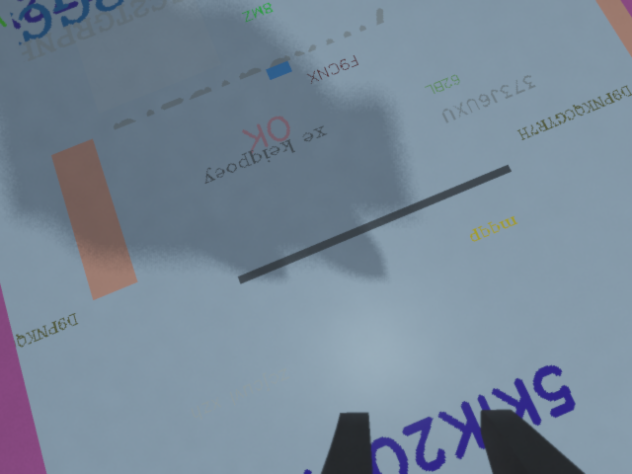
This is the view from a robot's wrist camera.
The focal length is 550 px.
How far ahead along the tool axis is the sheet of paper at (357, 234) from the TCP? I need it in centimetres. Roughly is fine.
6 cm
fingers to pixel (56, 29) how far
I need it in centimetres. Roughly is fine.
17 cm
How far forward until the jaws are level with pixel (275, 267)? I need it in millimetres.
55 mm
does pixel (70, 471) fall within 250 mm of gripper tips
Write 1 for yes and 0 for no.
1
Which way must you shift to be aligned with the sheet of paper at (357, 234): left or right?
left
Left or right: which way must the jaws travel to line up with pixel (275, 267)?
left
